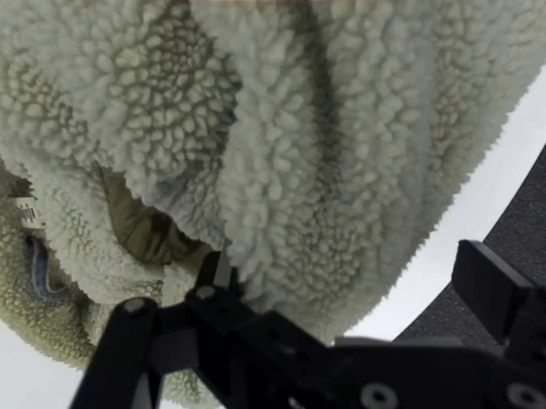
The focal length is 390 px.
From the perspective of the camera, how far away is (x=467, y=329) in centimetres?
140.4

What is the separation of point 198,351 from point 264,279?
0.030 m

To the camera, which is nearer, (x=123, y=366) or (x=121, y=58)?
(x=123, y=366)

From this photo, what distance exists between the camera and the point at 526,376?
7.6 cm

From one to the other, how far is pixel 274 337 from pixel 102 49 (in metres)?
0.092

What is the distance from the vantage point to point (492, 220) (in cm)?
35.9

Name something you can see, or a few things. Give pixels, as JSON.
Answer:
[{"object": "fleece", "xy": [309, 142]}]

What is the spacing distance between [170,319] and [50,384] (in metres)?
0.421

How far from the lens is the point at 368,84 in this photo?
108mm

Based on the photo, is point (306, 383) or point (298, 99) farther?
point (298, 99)

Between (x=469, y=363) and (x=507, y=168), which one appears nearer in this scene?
(x=469, y=363)

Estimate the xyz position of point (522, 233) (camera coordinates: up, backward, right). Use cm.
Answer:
(-9.7, -130.1, 83.0)

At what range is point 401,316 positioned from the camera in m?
0.407

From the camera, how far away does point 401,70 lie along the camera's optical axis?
10.6 cm

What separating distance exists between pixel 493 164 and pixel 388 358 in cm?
30.3

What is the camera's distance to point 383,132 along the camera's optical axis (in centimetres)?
11.3

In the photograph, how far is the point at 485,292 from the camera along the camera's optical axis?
5.41 inches

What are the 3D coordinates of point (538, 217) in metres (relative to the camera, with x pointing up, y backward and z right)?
(-0.044, -1.280, 0.868)
